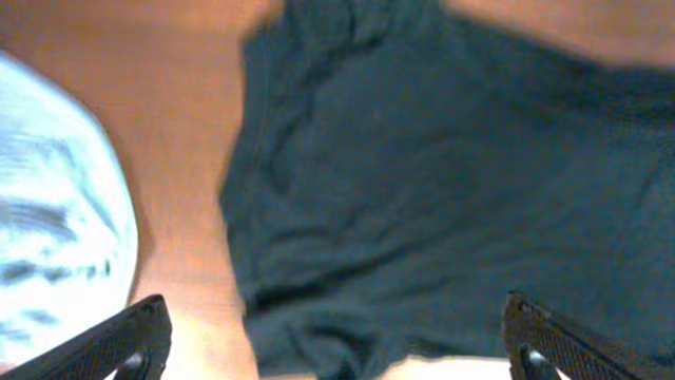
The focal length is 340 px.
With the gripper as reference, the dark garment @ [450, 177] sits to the right.
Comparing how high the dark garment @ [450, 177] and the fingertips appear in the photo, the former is higher.
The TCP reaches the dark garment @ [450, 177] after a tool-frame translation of 10.7 cm to the right, 6.0 cm down and 22.7 cm forward.
